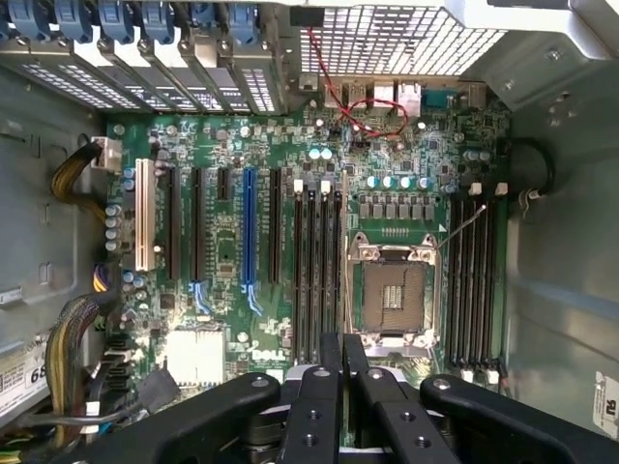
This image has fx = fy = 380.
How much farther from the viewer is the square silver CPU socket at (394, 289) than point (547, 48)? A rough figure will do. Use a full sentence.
The offset in depth of the square silver CPU socket at (394, 289) relative to point (547, 48) is 5 in.
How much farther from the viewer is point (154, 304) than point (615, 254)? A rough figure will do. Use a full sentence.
The offset in depth of point (154, 304) relative to point (615, 254) is 4 in.
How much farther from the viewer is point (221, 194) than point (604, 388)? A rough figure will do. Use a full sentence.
The offset in depth of point (221, 194) relative to point (604, 388) is 3 in.
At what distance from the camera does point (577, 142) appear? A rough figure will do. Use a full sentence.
The distance from the camera to point (577, 142) is 9 in.
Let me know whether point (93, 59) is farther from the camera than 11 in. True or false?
false
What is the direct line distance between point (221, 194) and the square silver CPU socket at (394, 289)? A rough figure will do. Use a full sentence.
The straight-line distance between point (221, 194) and the square silver CPU socket at (394, 289) is 6 in.
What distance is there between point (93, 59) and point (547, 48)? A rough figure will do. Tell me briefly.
Straight-line distance, point (93, 59) to point (547, 48): 9 in.
